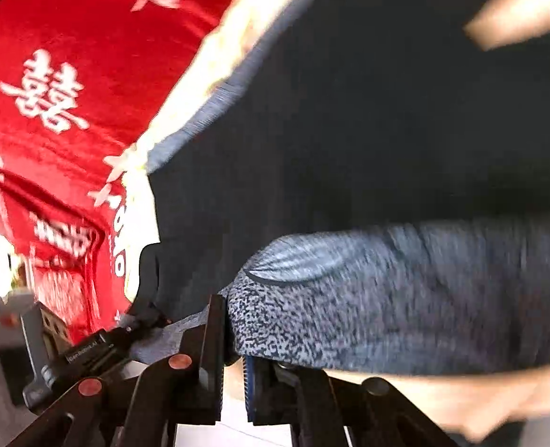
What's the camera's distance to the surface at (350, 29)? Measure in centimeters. 19.5 cm.
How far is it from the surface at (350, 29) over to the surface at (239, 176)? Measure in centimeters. 19.0 cm.
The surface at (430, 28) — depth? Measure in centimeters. 14.5 cm.
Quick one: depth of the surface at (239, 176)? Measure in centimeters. 31.2 cm.
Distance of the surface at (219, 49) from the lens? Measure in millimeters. 363 mm.
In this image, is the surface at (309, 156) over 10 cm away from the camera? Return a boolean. True
